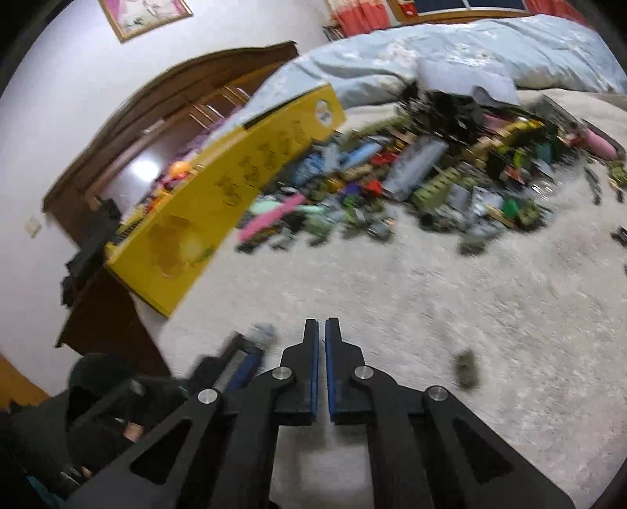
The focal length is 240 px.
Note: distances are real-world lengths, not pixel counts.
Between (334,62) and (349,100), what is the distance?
28.8 centimetres

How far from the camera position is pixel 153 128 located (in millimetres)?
864

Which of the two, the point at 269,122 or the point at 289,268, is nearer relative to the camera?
the point at 289,268

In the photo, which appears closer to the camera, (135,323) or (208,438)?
(208,438)

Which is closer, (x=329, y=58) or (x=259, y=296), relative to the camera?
(x=259, y=296)

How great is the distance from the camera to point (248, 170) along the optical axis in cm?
28.0

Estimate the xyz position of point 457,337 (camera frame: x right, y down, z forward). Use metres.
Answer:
(0.064, 0.035, 0.094)

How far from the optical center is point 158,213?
197 mm

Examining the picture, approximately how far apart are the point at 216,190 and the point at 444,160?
235 millimetres

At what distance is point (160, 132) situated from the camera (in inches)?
34.95

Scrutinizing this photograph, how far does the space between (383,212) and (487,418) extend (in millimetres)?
152

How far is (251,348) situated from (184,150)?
116.6 cm

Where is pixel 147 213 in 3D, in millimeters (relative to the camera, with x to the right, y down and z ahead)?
(-256, -72, 286)

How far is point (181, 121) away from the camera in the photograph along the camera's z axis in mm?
951

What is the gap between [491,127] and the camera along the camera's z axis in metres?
0.148

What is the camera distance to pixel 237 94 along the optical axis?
1.136 meters

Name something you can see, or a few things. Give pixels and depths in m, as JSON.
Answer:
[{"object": "yellow box", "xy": [219, 212], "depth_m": 0.259}]

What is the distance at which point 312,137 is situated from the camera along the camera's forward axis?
0.369 meters
